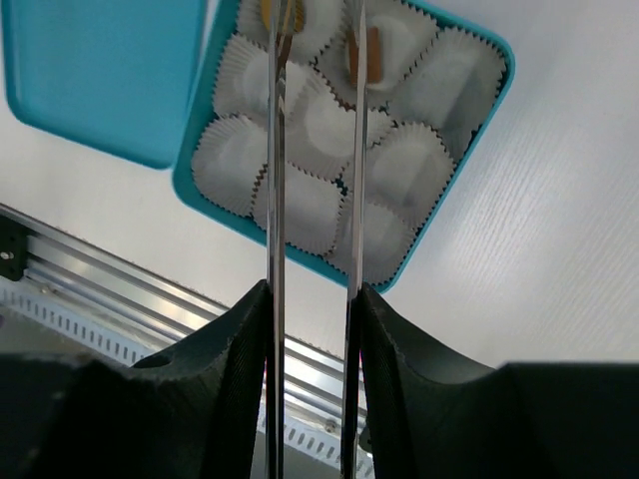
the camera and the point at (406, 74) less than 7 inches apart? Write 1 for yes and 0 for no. 0
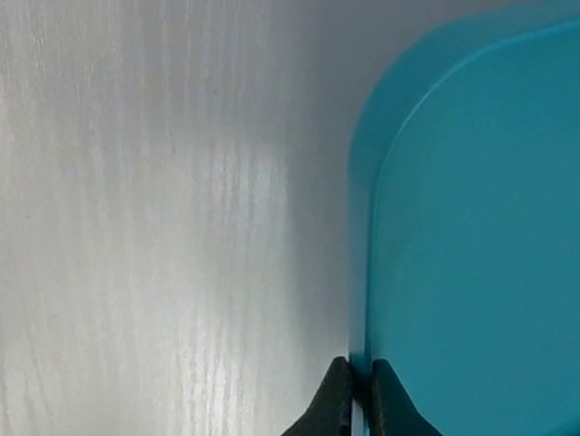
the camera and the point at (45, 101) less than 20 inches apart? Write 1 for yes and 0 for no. 1
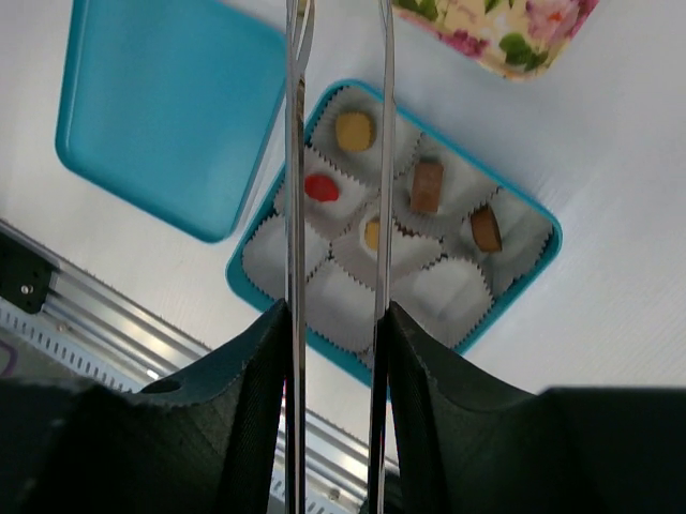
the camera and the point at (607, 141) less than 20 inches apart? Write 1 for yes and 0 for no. 1
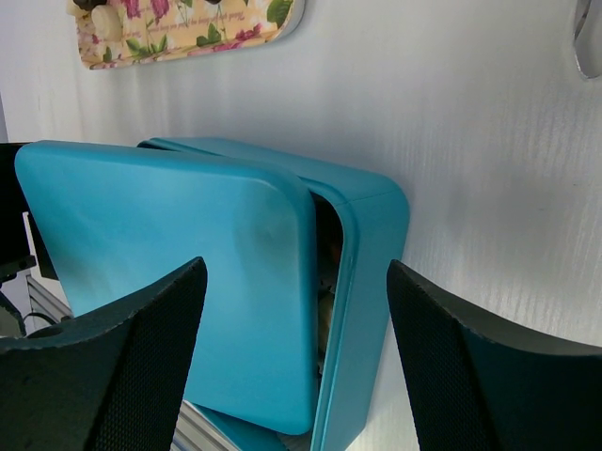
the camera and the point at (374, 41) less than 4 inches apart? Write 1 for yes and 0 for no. 0
